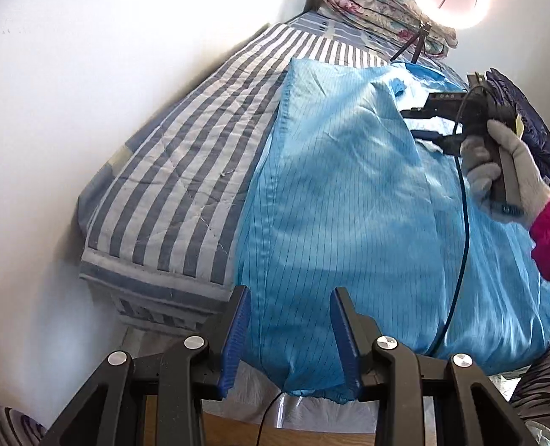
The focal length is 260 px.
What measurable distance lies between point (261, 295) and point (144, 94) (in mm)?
253

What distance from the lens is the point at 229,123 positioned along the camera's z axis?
28.6cm

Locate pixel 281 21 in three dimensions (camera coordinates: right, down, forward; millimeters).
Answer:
(14, -720, 729)

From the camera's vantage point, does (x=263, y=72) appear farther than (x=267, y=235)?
Yes

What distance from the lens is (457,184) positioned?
0.326 metres

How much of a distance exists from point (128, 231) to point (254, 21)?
590 mm

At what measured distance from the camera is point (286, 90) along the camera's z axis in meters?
0.339

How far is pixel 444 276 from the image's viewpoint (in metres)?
0.227

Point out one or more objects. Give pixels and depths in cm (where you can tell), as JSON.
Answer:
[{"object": "large light-blue pinstriped garment", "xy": [351, 213]}, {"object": "folded floral quilt", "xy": [372, 6]}, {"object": "cable", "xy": [466, 222]}, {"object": "blue-and-white striped bed", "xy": [186, 159], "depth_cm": 24.1}, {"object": "white wall", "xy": [34, 129]}, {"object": "dark blue jacket", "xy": [529, 126]}]

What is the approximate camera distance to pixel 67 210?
0.593 ft

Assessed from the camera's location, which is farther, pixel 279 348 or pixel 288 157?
pixel 288 157

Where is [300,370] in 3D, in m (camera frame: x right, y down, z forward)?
(0.017, 0.108, 0.168)

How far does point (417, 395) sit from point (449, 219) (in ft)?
0.939

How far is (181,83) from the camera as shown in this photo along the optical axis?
1.051 feet

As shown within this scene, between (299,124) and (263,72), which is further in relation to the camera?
(263,72)

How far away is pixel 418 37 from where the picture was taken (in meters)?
0.617

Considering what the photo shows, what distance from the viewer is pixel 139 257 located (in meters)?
0.182

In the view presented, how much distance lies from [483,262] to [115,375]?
0.373m
